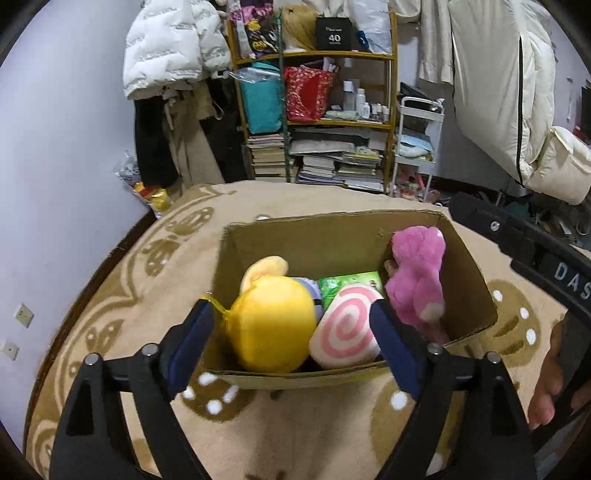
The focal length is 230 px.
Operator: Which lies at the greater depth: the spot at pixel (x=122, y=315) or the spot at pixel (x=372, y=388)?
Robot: The spot at pixel (x=122, y=315) is more distant.
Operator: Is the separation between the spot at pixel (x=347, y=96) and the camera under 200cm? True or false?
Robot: true
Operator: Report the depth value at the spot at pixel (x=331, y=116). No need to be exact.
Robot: The depth is 90cm.
